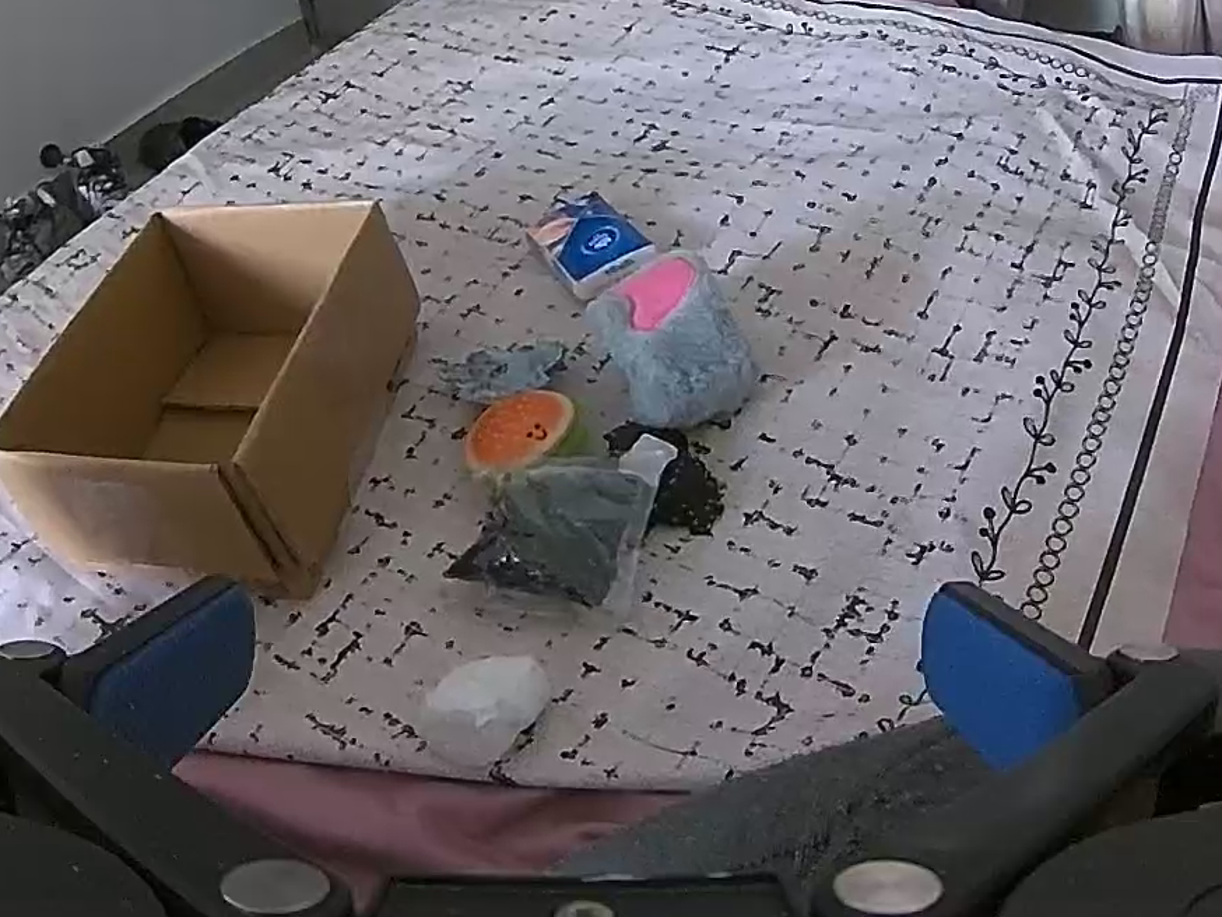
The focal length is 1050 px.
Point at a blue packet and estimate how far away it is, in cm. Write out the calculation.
Position in the image: (589, 242)
Edge pixels: (554, 269), (621, 215)
Size in the image = sqrt((621 - 554)^2 + (269 - 215)^2) = 86 px
Physical size: about 5.3 cm
Distance from the camera = focal length * physical size / size in the image = 1050 * 5.3 / 86 = 64.7 cm
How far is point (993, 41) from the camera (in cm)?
80.3
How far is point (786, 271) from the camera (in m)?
0.606
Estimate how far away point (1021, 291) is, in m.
0.573
